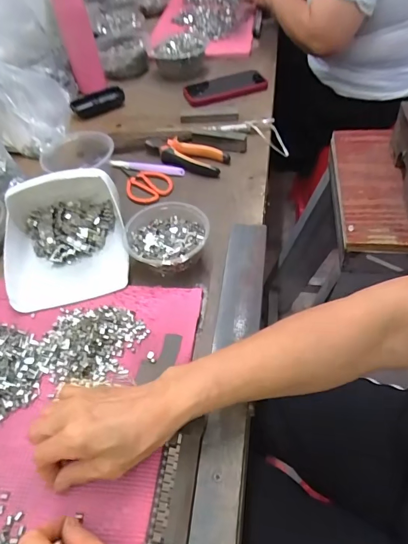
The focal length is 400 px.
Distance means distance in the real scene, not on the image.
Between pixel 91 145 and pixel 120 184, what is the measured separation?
0.261 feet

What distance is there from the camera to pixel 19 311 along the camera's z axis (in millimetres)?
473

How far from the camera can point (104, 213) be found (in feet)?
1.892

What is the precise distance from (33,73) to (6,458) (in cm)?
71.0

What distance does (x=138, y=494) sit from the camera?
33.8 centimetres

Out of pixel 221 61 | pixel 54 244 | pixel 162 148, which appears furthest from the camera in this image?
pixel 221 61

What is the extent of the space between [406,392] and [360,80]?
2.822 feet

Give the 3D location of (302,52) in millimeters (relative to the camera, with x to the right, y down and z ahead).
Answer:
(268, -597, 1075)

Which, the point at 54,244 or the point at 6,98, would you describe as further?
the point at 6,98

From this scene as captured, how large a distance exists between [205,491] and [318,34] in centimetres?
107.1

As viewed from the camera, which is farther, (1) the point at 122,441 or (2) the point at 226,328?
(2) the point at 226,328

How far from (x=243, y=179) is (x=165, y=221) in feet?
0.564

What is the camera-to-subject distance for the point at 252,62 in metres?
1.024

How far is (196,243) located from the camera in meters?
0.486

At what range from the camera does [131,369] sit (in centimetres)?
41.8

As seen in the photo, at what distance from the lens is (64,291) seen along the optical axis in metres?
0.496

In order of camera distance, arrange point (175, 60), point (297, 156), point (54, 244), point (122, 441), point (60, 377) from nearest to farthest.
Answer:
point (122, 441)
point (60, 377)
point (54, 244)
point (175, 60)
point (297, 156)

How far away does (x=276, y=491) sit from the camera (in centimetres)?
49.5

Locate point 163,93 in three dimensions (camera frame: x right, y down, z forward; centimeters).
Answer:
(-8.5, -37.1, 81.9)

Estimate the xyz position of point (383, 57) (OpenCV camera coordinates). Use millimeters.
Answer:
(449, -538, 987)

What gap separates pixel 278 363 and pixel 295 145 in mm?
1159

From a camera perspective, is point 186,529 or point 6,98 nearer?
point 186,529

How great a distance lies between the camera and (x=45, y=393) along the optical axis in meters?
0.409
